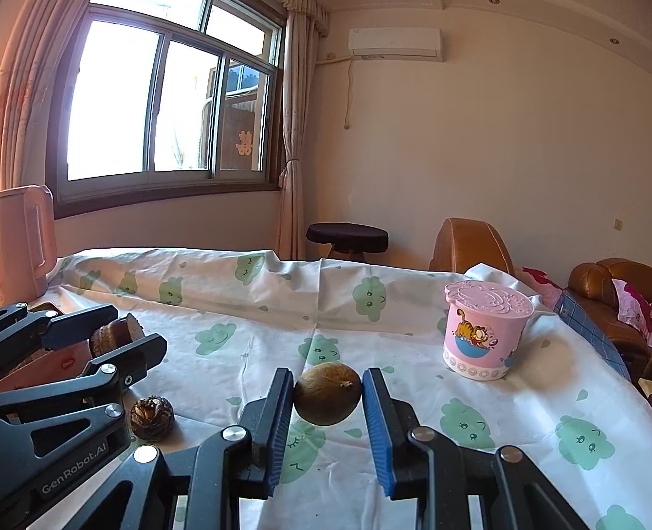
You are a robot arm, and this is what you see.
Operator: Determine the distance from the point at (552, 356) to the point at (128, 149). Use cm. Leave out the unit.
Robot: 176.0
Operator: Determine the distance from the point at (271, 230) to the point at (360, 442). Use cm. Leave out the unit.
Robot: 227.8
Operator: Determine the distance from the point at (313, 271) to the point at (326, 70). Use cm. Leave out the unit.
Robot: 262.7
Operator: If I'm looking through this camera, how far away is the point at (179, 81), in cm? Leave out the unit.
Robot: 139.7
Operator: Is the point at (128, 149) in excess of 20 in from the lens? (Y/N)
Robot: Y.
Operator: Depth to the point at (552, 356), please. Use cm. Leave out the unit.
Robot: 24.8
